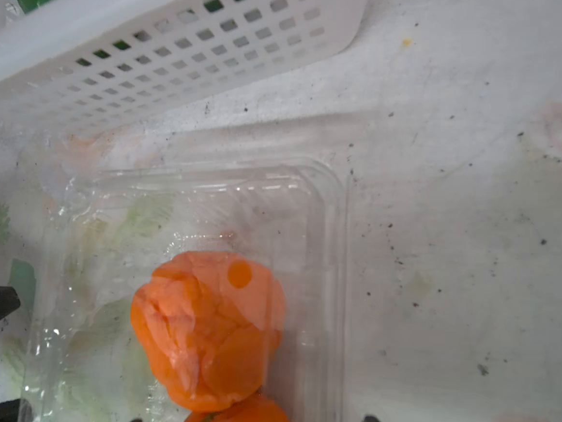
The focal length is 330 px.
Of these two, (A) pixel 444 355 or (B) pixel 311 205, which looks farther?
(B) pixel 311 205

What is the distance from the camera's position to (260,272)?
15.1cm

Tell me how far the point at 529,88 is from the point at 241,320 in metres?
0.157

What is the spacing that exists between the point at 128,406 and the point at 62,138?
0.186 metres

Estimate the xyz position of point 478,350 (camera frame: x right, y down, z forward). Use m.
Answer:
(0.082, 0.055, 0.140)

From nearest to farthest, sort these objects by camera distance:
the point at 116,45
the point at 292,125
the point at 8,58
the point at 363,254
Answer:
the point at 8,58, the point at 116,45, the point at 363,254, the point at 292,125

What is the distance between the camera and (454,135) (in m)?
0.162

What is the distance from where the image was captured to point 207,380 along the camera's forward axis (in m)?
0.124

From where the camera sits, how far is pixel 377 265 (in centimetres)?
15.8

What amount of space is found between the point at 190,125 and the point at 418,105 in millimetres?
128

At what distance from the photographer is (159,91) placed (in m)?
0.177

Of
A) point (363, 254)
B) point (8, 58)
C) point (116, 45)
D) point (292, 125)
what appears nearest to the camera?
point (8, 58)

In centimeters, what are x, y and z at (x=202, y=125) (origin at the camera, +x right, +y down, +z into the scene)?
(-5.0, -4.9, 20.4)

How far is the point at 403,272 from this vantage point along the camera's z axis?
0.508 ft

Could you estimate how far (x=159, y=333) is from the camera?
0.131 metres

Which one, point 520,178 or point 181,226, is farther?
point 181,226

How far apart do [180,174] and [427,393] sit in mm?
169

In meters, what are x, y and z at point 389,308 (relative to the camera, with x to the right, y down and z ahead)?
(0.050, 0.043, 0.153)

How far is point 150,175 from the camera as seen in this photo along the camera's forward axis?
20.7cm

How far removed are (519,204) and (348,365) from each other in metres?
0.098

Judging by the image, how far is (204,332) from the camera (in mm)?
129

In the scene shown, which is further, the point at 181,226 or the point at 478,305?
the point at 181,226

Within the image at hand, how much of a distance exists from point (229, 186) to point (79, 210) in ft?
0.383
